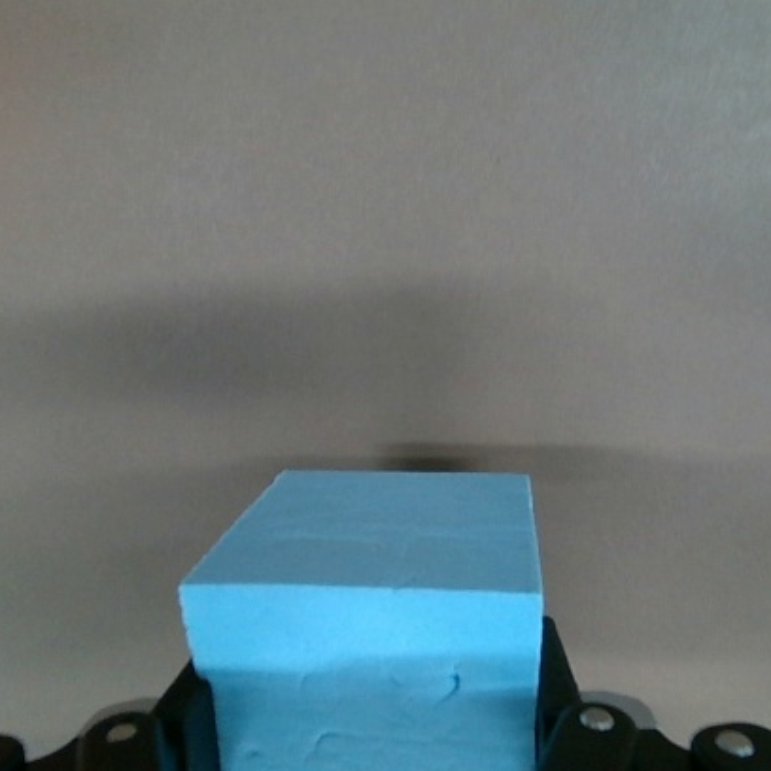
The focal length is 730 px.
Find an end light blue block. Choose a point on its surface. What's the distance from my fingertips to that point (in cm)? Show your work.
Where the fingertips would meet: at (383, 651), depth ≈ 16.4 cm
End light blue block: at (361, 616), depth ≈ 12.1 cm
Forward = object depth - fingertip depth = 12.1 - 16.4 = -4.3 cm
Right of the fingertips ≈ -0.1 cm
Down from the fingertips ≈ -2.1 cm
Straight-line distance = √(forward² + right² + down²) = √((-4.3)² + (-0.1)² + (-2.1)²) = 4.8 cm
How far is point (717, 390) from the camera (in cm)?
19.3
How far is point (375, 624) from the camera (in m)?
0.121
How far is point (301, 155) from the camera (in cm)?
19.4
